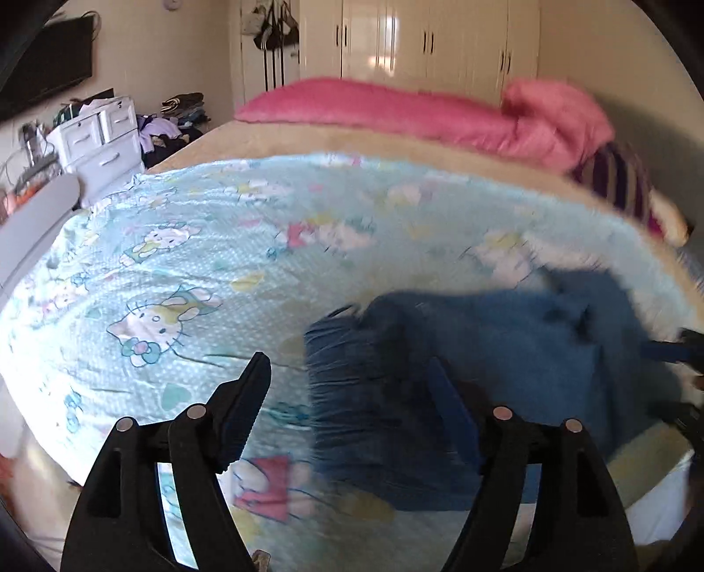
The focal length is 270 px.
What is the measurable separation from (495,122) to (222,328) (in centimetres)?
97.7

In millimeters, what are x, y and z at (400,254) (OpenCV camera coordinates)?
(57, -39, 301)

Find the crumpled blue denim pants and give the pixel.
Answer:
[462, 374]

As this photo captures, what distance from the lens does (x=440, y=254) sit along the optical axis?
0.305 meters

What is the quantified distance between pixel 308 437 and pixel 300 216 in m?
0.281

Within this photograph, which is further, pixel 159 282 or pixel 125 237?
pixel 125 237

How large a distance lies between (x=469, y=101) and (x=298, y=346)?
154.5cm

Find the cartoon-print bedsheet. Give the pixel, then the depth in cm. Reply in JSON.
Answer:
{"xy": [185, 264], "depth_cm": 27.7}

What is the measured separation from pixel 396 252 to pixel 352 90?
999 mm

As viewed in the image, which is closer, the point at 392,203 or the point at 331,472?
the point at 331,472

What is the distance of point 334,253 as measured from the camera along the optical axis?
29.6cm

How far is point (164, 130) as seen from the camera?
46.85 inches

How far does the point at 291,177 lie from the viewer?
0.459m

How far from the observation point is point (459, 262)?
0.294 meters

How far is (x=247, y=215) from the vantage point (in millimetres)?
354

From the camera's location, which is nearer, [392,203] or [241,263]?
[241,263]

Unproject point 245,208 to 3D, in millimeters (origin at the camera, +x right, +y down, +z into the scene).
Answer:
(-156, -120, 369)

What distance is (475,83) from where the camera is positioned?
6.010 feet

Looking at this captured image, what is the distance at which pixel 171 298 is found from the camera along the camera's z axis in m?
0.236
